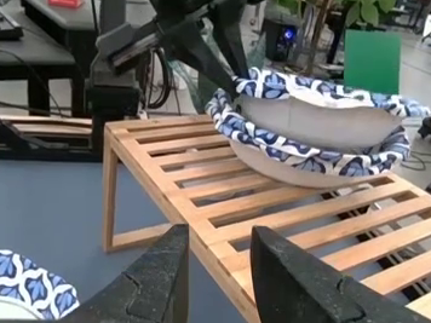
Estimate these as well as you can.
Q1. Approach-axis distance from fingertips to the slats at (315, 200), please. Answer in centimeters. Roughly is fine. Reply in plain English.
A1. 23 cm along the approach axis.

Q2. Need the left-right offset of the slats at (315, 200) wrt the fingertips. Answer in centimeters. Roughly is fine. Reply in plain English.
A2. Close to 11 cm to the right.

